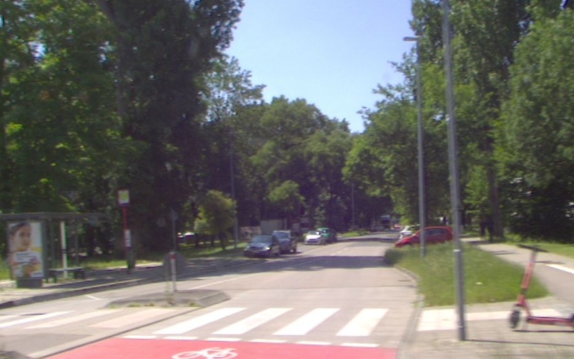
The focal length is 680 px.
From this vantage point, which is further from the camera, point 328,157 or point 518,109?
point 328,157

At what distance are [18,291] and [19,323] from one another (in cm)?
790

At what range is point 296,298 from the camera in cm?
1646

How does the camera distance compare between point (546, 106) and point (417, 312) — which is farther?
point (546, 106)

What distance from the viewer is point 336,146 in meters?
78.9

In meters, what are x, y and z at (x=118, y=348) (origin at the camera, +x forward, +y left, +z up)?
(9.58, 2.37, -2.29)

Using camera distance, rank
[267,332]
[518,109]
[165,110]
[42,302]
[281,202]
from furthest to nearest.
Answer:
1. [281,202]
2. [165,110]
3. [518,109]
4. [42,302]
5. [267,332]

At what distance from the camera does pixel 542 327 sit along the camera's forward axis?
9415 mm

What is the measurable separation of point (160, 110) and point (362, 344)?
32305 mm

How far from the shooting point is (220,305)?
50.0 feet

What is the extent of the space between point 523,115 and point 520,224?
1380cm

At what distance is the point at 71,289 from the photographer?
2133 cm

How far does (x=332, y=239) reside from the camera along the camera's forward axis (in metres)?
78.3

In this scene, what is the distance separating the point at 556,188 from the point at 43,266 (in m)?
34.1

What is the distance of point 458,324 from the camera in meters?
10.9

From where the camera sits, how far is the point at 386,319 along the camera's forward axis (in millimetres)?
12153

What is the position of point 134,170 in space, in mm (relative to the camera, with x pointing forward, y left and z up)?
(41041, 8961, 472)

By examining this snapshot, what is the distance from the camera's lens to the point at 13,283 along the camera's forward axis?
2250cm

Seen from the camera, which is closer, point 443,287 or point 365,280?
point 443,287

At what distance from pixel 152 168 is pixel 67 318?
34.9m

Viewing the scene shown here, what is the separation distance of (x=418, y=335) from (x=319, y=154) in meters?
67.6

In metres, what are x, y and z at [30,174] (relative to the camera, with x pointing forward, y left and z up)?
(31.64, 11.54, 0.16)

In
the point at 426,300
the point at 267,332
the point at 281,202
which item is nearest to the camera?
the point at 267,332
